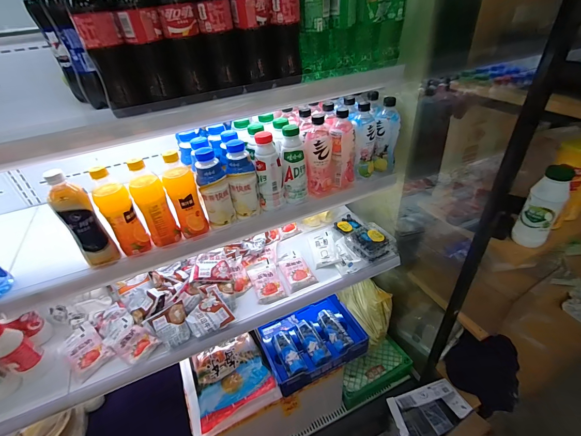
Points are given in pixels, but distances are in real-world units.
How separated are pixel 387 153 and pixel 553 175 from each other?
1.120 ft

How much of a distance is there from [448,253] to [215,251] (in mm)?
808

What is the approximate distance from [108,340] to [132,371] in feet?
0.38

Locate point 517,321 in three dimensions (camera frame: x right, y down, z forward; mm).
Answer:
(858, 390, 1121)

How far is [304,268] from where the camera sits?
0.93 m

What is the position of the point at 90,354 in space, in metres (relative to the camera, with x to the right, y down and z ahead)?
(-0.511, 0.349, 0.758)

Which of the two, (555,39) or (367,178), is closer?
(555,39)

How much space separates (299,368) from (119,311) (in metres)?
0.52

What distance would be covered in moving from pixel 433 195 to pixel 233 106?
2.942 feet

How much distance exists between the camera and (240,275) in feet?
2.96

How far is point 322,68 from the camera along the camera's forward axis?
64.9 cm

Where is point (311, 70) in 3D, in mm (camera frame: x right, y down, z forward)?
(47, -325, 651)

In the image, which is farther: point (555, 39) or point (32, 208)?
point (32, 208)

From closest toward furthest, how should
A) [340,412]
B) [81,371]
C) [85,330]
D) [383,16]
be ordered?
[383,16] < [81,371] < [85,330] < [340,412]

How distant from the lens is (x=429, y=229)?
1.00 m

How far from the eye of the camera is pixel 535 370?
110.4 centimetres

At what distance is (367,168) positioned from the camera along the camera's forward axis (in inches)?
31.10

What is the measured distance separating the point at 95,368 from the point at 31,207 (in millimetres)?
489

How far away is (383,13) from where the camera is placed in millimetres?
621

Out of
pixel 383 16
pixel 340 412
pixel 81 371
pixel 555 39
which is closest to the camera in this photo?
pixel 555 39

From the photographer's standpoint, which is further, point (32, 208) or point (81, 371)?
point (32, 208)

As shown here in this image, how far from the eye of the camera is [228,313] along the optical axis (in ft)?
2.65

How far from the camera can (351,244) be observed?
95.4cm
